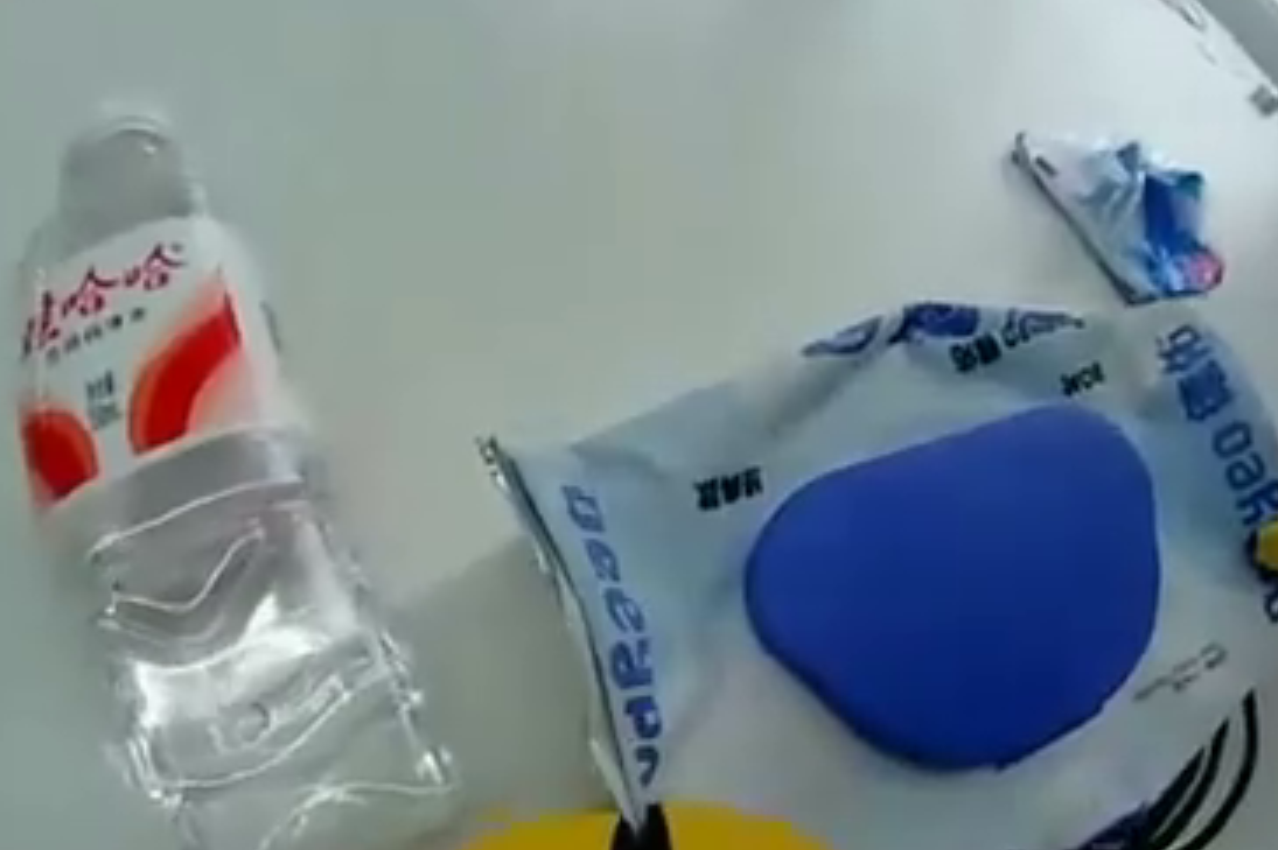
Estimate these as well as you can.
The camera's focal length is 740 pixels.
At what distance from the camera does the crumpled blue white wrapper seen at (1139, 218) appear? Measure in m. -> 0.293
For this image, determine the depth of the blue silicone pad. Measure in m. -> 0.137
